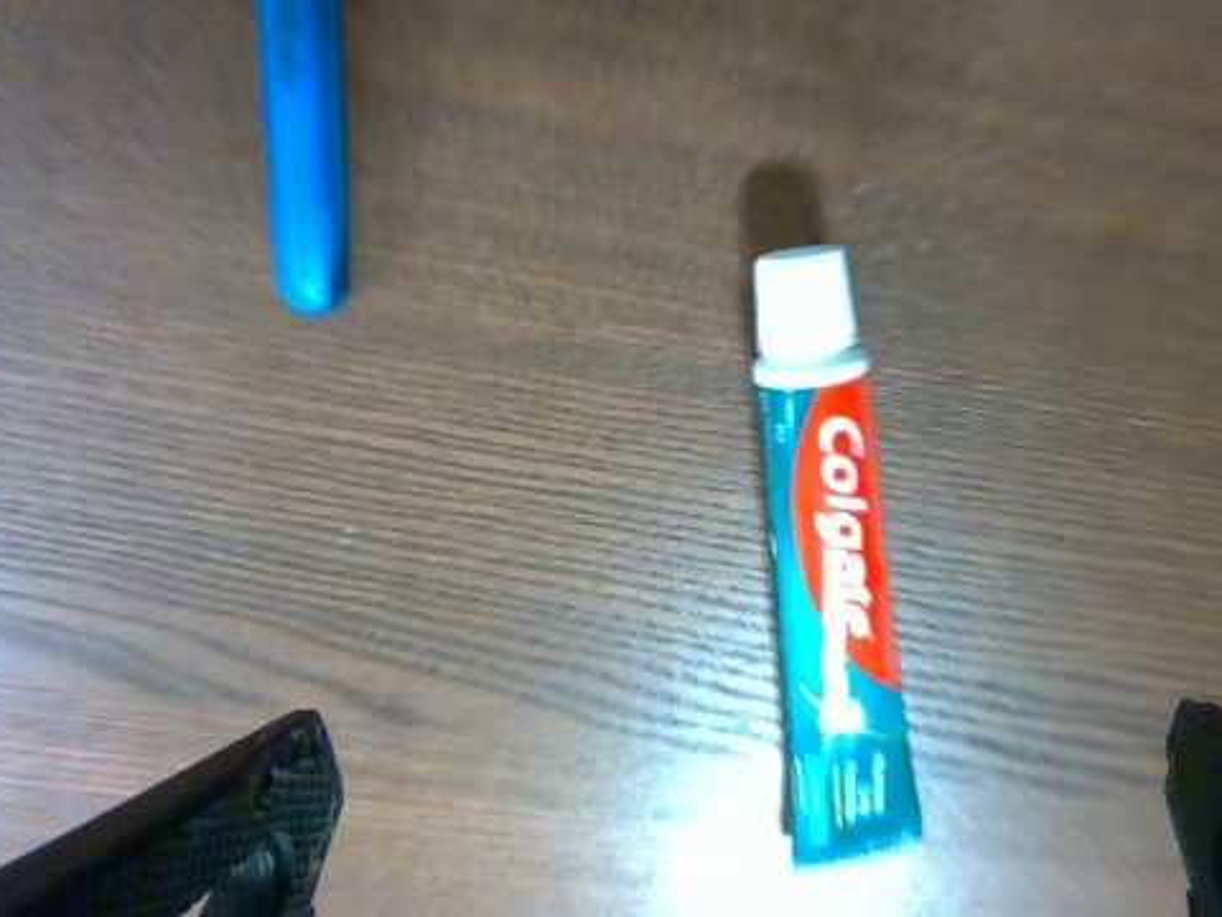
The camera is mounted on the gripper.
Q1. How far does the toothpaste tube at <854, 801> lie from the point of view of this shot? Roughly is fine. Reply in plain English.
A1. It's 18 centimetres away.

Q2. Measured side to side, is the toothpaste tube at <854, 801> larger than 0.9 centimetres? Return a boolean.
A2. True

